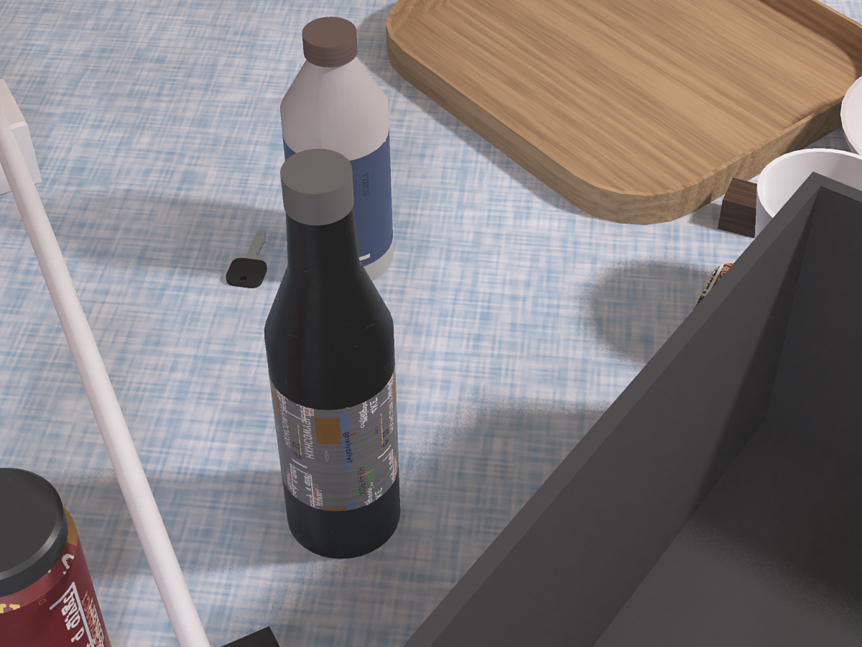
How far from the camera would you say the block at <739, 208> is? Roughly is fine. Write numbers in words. Ninety-one centimetres
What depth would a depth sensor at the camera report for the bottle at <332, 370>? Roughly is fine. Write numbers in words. Sixty-five centimetres
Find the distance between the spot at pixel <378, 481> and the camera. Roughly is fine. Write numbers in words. Seventy-one centimetres
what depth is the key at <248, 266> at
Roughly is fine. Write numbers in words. Ninety centimetres
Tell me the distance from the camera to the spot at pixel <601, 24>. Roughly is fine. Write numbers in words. One hundred eight centimetres
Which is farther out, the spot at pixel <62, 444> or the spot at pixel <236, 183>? The spot at pixel <236, 183>
